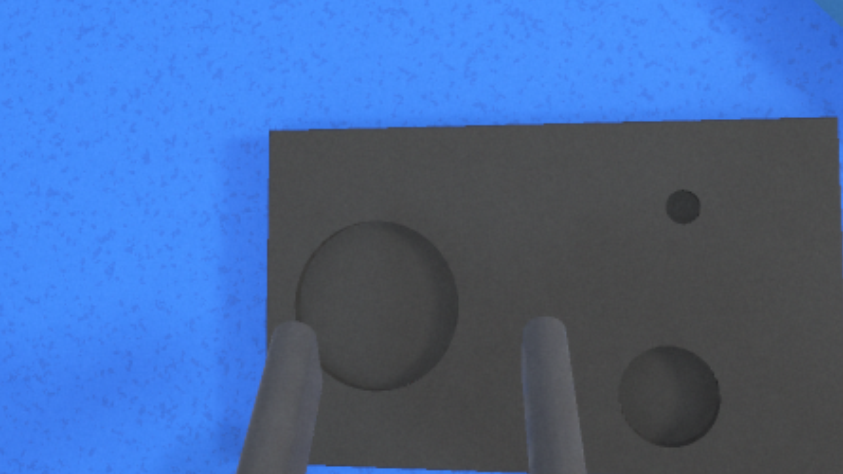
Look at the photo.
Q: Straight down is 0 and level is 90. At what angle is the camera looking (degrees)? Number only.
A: 12
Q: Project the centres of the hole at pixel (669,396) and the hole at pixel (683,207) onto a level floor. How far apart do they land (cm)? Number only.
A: 4
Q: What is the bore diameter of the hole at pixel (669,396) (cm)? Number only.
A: 2
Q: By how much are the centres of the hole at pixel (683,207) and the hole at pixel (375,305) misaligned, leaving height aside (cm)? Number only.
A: 7
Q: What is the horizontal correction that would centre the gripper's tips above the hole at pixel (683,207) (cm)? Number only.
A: 6
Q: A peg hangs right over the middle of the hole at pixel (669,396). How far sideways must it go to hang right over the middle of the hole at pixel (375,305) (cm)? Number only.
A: 7
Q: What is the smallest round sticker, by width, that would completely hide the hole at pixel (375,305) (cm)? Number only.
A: 4
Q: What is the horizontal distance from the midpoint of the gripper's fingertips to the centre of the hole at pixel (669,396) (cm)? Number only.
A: 5
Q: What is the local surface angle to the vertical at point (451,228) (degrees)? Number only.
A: 90
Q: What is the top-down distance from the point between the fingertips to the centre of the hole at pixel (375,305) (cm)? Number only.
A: 2
